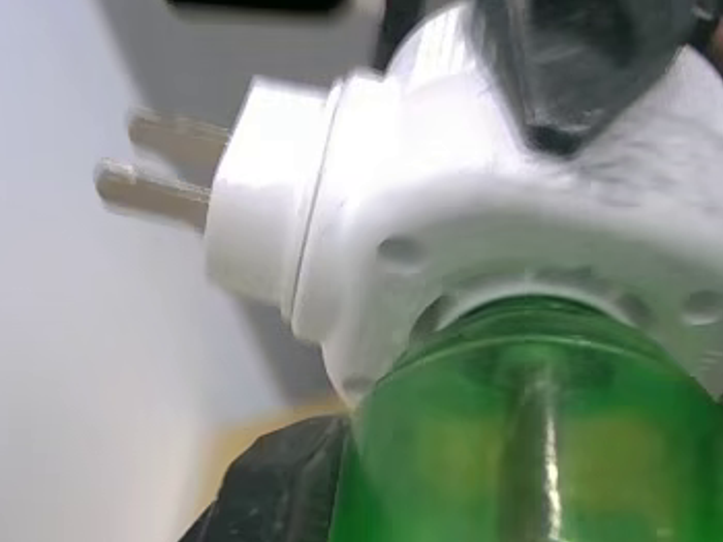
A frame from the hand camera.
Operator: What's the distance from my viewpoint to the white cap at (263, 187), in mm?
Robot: Approximately 90 mm.
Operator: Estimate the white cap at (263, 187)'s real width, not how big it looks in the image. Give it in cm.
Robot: Something like 1.1 cm.
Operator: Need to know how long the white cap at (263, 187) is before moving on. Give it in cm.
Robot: It measures roughly 2.6 cm.
